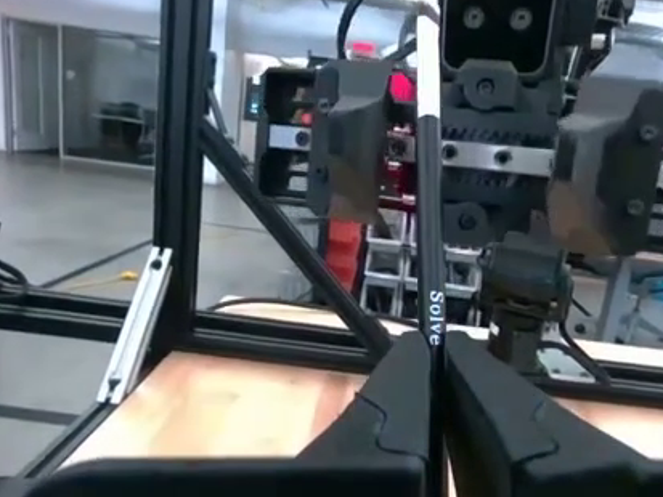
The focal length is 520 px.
From where this photo was taken, how far away is the surface at (559,39)?
A. 19.7 cm
B. 9.4 cm
Answer:
A.
Looking at this photo, what's the depth of the thin dark stick at (429,214)?
A. 12.0 cm
B. 7.4 cm
Answer:
A.
Compare the depth of the surface at (170,391) and the surface at (535,143). Which is farther?
A. the surface at (535,143)
B. the surface at (170,391)
Answer:
B.
Is distance camera to the surface at (89,58) smaller than 350 cm?
A. Yes
B. No
Answer:
B.
